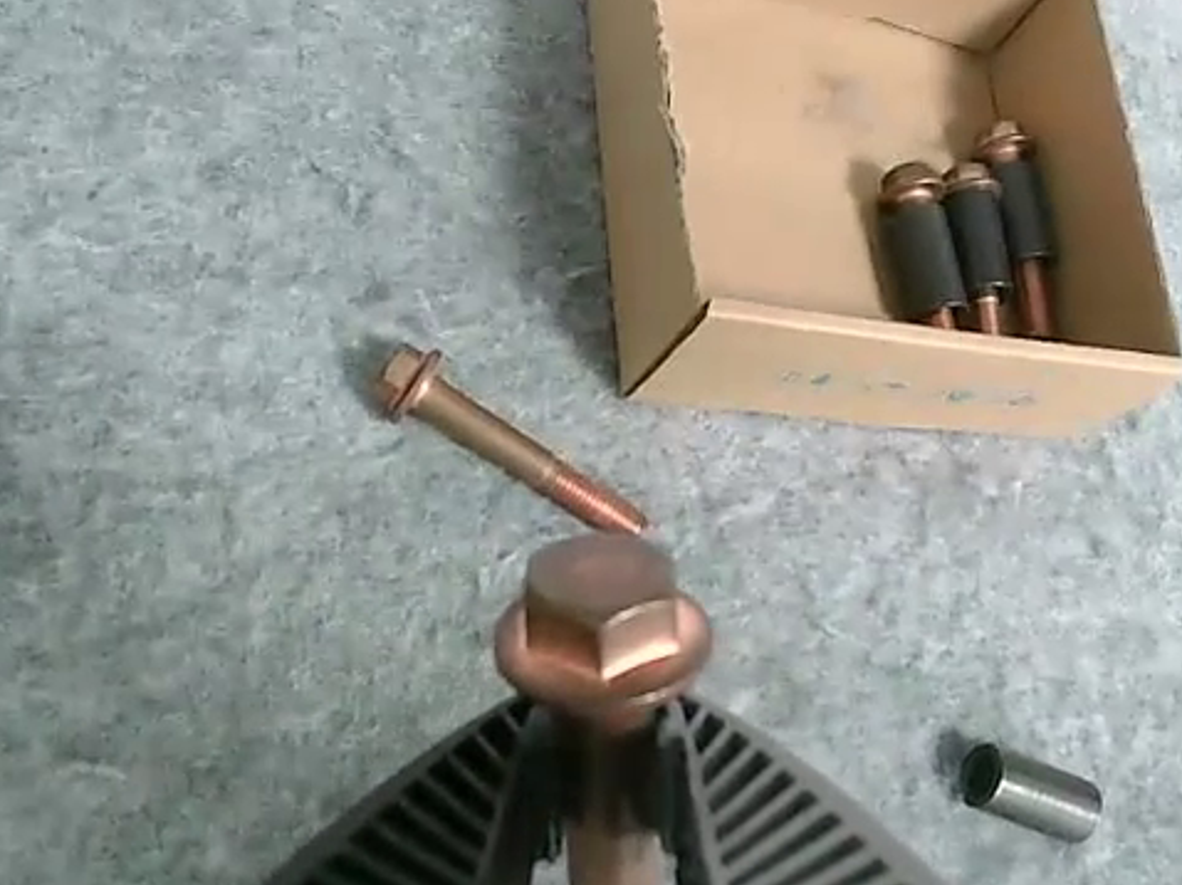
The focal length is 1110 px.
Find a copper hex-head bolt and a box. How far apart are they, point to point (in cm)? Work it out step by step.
Copper hex-head bolt: pixel (604, 641), depth ≈ 10.0 cm
Box: pixel (762, 80), depth ≈ 34.8 cm
Difference across the image ≈ 15.9 cm
Depth difference = 34.8 − 10.0 = 24.8 cm
Straight-line distance = √(difference across the image² + depth difference²) = √(15.9² + 24.8²) = 29.5 cm
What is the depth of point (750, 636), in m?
0.289
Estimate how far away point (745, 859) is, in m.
0.095
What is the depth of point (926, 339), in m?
0.274
